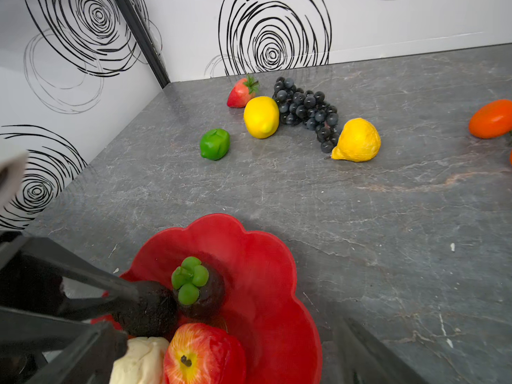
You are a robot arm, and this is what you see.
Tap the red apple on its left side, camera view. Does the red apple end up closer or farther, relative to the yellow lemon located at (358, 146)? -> closer
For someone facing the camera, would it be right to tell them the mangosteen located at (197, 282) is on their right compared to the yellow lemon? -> yes
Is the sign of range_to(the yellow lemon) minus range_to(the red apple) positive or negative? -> positive
